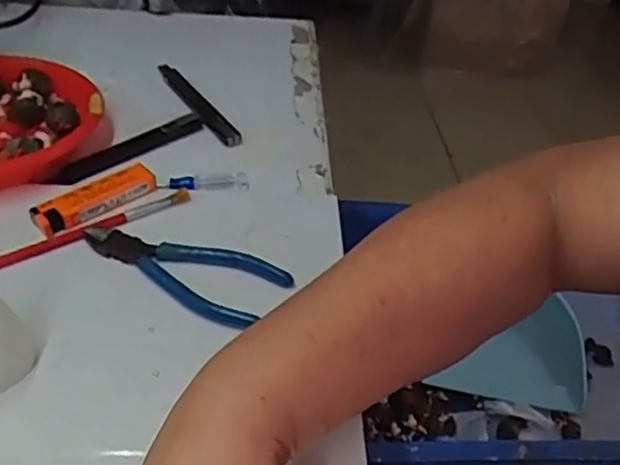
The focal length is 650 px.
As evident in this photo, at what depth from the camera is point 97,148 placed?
47.2cm

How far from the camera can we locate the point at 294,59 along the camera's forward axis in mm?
587

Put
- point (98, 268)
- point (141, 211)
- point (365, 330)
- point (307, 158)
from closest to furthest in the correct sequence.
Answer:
point (365, 330), point (98, 268), point (141, 211), point (307, 158)

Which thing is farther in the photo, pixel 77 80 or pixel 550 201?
pixel 77 80

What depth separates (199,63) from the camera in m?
0.55

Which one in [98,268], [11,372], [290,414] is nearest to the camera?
[290,414]

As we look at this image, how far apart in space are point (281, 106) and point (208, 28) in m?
0.12

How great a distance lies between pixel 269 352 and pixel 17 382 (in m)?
0.16

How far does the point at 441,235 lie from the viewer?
0.27m

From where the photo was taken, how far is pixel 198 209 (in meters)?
0.42

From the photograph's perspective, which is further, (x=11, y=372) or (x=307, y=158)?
(x=307, y=158)

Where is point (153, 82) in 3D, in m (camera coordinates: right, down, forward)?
(-0.132, -0.127, 0.546)

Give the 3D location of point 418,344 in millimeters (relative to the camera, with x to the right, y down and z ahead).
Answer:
(45, 47, 269)

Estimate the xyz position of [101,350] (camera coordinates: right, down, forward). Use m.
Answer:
(-0.109, 0.062, 0.339)

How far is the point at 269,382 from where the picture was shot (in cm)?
21.9

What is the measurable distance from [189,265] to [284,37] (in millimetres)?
311

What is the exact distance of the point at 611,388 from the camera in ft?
2.76

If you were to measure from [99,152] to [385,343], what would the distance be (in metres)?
0.31

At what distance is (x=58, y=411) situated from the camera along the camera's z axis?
1.017 ft

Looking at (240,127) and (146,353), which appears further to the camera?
(240,127)

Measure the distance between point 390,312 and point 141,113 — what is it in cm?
32.5

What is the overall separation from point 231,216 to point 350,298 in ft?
0.63

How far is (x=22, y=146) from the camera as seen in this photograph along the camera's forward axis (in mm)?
428
